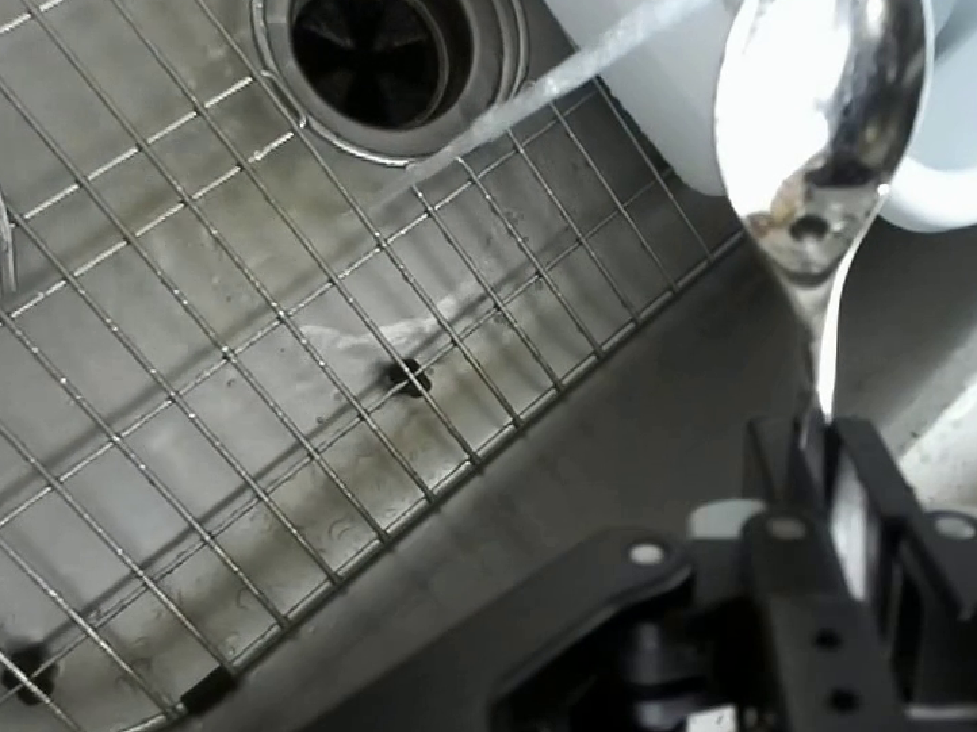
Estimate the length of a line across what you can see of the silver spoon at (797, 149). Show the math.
Actual size ≈ 3.0 cm
Edges: (714, 125), (891, 177)
Size in pixels = √((891 - 714)² + (177 - 125)²) = 184 px
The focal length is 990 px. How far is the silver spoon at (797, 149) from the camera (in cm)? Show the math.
Depth = focal length · actual size / size in pixels = 990 · 3.0 / 184 = 16.1 cm
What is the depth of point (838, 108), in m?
0.154
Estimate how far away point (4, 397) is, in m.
0.383
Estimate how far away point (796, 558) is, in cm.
12.1
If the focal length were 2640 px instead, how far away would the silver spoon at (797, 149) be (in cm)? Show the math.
Depth = focal length · actual size / size in pixels = 2640 · 3.0 / 184 = 43.0 cm
